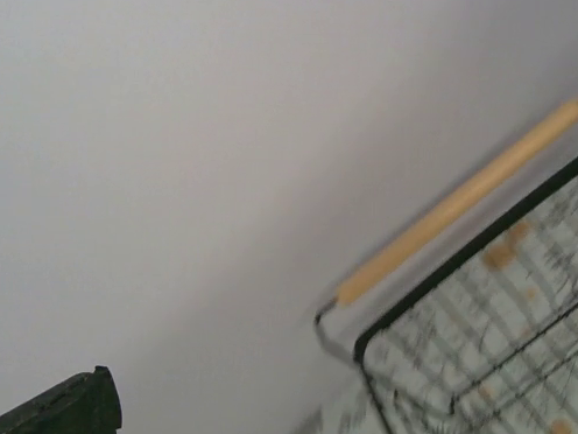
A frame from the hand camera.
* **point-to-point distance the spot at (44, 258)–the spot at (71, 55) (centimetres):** 16
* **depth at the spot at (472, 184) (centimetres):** 39
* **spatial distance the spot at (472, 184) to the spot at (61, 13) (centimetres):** 32
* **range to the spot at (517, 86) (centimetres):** 51
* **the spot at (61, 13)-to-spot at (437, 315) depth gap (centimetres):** 24
